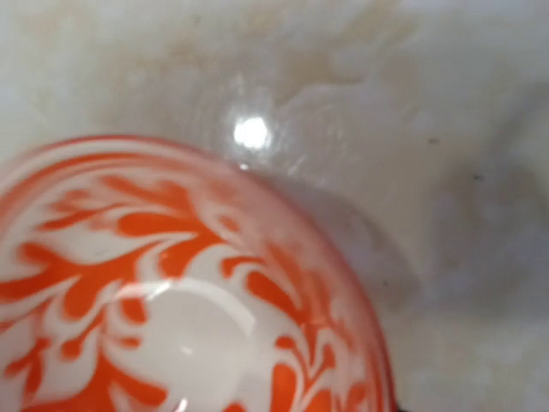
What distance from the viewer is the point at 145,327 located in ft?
0.417

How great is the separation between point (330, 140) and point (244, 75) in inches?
1.32

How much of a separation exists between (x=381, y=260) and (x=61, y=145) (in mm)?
118

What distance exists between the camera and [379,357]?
13.3 centimetres

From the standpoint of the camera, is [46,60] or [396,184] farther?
[46,60]

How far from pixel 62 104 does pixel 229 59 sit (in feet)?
0.213

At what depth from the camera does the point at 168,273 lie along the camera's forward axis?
12.8cm

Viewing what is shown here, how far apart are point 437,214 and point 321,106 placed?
4.8 cm

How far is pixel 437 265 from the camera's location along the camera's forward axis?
12.7 centimetres

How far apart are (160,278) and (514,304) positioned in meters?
0.109

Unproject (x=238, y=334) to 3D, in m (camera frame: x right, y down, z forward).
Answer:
(-0.010, 0.038, 0.127)

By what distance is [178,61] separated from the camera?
13.8 cm

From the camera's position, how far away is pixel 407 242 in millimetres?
129

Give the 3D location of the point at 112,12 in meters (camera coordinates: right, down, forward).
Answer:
(-0.055, -0.068, 0.141)

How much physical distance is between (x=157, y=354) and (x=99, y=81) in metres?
0.094

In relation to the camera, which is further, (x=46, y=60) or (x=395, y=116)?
(x=46, y=60)

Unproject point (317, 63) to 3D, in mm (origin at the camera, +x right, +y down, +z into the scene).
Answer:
(14, -43, 129)

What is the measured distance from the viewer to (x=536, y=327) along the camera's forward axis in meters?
0.122

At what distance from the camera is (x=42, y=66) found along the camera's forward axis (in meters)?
0.149

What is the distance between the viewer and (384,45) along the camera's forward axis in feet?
0.408
